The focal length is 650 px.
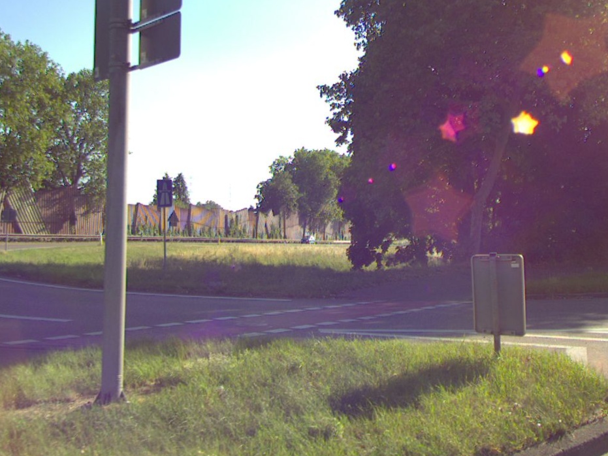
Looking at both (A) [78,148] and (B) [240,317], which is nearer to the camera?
(B) [240,317]

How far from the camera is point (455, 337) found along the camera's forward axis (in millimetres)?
9405

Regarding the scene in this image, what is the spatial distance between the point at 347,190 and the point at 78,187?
3815 centimetres

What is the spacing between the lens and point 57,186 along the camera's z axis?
199ft

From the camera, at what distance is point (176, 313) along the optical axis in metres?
12.1

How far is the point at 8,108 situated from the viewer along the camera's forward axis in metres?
55.7

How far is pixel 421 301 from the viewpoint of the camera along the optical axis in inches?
609

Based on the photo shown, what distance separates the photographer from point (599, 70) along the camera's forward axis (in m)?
24.2

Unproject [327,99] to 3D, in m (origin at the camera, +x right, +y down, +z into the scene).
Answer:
(0.94, -5.07, 26.72)

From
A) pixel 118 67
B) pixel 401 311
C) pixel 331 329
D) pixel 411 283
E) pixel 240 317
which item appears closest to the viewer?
pixel 118 67

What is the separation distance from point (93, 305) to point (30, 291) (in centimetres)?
361

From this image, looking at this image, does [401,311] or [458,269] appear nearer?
[401,311]

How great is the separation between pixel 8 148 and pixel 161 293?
4412 cm

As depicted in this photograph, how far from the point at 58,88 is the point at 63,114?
2404 mm

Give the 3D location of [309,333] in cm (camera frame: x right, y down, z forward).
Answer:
(7, 150, 957)

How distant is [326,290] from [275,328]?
7325 mm

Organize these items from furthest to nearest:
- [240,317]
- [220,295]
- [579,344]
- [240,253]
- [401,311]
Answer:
[240,253] > [220,295] > [401,311] > [240,317] > [579,344]

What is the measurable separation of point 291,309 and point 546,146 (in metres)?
19.0

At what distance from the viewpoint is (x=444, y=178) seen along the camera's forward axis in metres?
35.7

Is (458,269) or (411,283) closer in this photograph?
(411,283)

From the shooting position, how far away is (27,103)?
2119 inches

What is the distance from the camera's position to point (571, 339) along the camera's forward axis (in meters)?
9.29

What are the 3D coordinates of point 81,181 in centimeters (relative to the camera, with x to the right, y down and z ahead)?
(-2339, -476, 6740)
